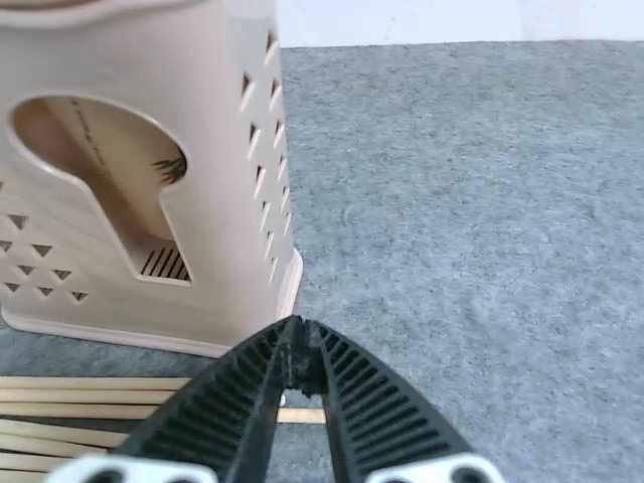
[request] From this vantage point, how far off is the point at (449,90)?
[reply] approx. 36.7 cm
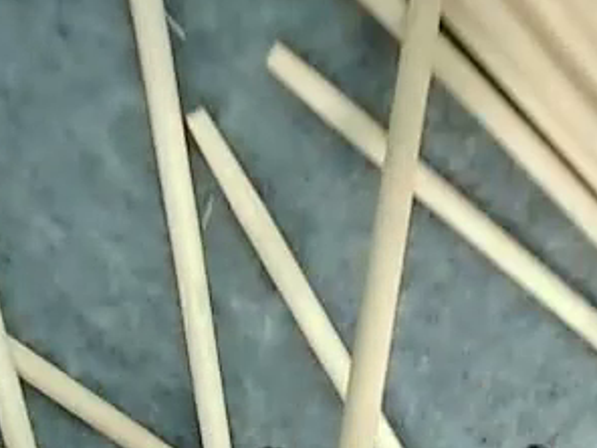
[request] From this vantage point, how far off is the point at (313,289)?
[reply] approx. 17.9 cm
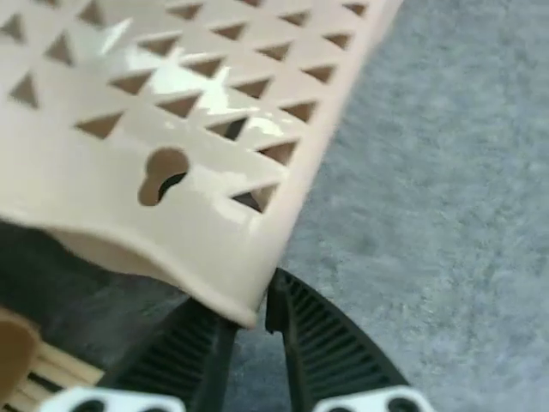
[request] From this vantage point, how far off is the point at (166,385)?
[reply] approx. 7.9 cm
